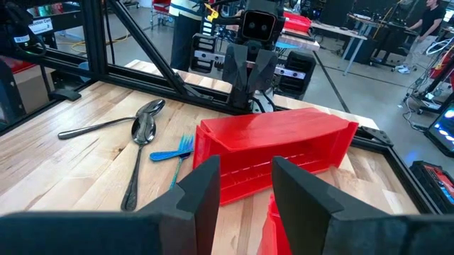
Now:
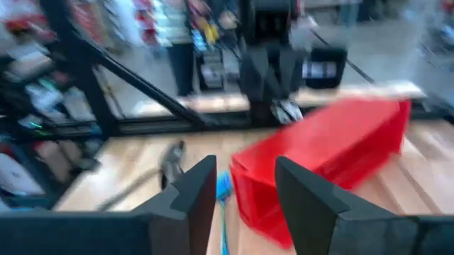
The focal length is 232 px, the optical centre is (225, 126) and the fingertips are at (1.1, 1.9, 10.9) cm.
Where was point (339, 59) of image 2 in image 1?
[307, 71]
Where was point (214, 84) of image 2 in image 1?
[203, 63]
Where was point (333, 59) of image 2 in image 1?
[302, 69]
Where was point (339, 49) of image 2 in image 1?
[309, 60]
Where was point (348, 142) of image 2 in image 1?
[296, 138]
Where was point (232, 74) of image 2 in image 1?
[218, 58]
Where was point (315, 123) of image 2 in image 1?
[277, 117]
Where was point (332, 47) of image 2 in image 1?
[305, 58]
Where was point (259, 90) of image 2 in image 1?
[234, 78]
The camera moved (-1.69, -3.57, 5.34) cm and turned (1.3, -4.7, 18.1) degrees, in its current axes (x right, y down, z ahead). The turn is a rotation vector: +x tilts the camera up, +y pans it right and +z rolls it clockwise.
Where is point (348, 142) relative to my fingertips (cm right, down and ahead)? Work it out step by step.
Same point in image 1: (296, 138)
Lens distortion: small
With the camera's turn undone = (296, 138) rotated by (-1.3, 4.7, -18.1) degrees = (318, 117)
Disparity in x = 318 - 348 = -30 px
Pixels from centre = 318 - 225 = 93 px
Depth = (focal length * move right - pixels from centre * move ahead) / disparity = (232 * (-1.69) - 93 * 5.34) / (-30) = (-392.08 - 496.62) / (-30) = -888.7 / (-30) = 29.6 cm
Right of the camera = (x - centre x) * depth / focal length = (348 - 225) * 29.6 / 232 = 15.7 cm
Down from the camera = (y - centre y) * depth / focal length = (142 - 126) * 29.6 / 232 = 2.0 cm
From the fingertips = (right, down, depth) - fingertips = (15.7, 2.0, 29.6) - (1.1, 1.9, 10.9) = (14.6, 0.1, 18.7) cm
Between the fingers? no
